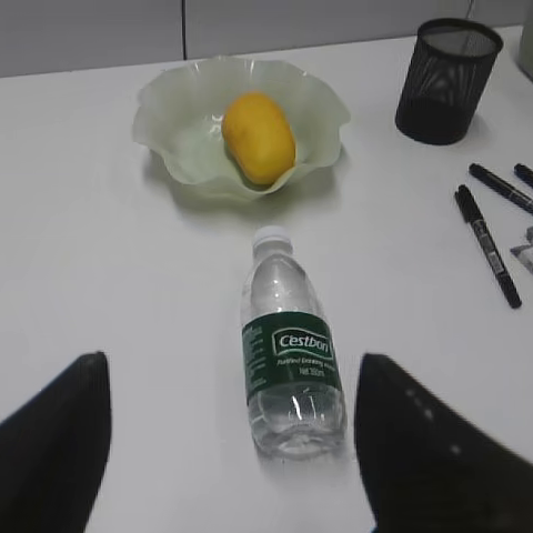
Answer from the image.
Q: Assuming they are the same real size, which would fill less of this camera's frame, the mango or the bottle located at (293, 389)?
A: the mango
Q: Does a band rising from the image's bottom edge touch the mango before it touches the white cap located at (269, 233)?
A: no
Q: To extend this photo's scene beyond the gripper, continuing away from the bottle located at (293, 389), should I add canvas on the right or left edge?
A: left
